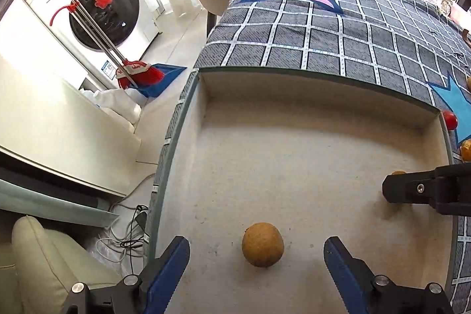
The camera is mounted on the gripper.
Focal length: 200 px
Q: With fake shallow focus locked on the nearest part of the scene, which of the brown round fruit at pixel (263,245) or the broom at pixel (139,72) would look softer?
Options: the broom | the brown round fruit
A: the broom
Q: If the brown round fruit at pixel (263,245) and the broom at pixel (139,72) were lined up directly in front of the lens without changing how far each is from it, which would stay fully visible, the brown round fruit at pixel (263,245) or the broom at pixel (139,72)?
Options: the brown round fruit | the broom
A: the brown round fruit
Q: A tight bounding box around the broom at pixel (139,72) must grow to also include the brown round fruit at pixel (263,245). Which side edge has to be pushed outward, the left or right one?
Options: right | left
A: right
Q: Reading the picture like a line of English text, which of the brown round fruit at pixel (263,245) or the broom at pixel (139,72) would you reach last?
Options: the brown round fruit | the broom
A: the brown round fruit
